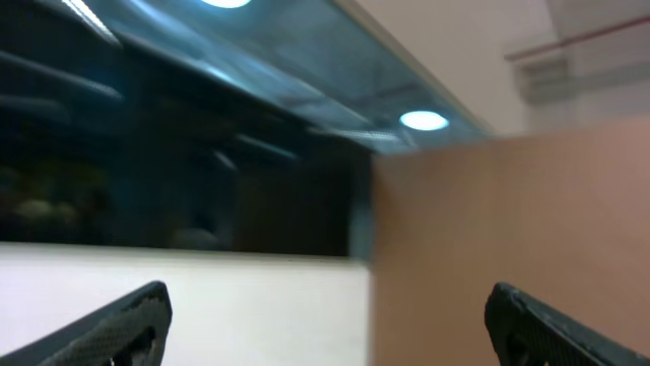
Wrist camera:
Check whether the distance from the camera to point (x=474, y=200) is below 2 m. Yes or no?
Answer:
yes
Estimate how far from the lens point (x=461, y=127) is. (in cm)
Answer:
~205.3 cm
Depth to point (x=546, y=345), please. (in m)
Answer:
~0.069 m
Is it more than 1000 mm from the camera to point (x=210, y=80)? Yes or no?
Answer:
yes
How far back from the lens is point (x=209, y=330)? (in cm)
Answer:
~72.2 cm
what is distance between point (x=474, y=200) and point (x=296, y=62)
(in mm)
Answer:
~1140 mm
